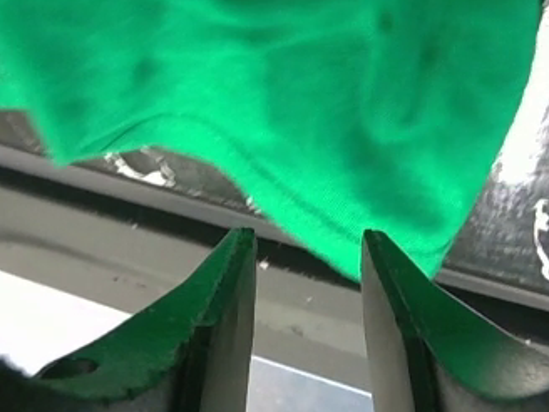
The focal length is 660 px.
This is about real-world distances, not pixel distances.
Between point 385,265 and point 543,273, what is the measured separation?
0.355 feet

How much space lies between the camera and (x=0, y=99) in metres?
0.211

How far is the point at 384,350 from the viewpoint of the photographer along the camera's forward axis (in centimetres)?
10.6

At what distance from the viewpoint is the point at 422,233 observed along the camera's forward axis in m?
0.183

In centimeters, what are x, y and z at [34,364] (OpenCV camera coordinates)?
(-25.0, 16.4, 71.2)

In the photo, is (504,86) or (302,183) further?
(302,183)

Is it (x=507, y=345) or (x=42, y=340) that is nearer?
(x=507, y=345)

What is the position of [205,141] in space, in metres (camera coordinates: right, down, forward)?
(-0.018, -0.017, 0.176)

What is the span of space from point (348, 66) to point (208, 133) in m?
0.049

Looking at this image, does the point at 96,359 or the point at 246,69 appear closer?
the point at 96,359

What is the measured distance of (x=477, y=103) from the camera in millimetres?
140

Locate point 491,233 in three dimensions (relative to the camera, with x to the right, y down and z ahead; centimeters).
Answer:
(6.6, 0.8, 19.7)

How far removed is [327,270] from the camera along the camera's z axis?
0.267 metres

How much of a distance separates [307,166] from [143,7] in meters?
0.062

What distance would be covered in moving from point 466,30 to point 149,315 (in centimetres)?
7.9

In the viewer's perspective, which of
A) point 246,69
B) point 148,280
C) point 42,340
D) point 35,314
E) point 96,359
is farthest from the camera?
point 42,340

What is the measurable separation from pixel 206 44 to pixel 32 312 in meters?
0.415

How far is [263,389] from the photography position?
1.470 feet

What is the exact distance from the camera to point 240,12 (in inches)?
4.85

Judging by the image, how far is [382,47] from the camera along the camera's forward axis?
0.130m

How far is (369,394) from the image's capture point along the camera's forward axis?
1.210ft

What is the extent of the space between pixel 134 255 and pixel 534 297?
185mm

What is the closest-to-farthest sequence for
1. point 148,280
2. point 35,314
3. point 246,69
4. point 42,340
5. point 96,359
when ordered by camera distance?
point 96,359
point 246,69
point 148,280
point 35,314
point 42,340
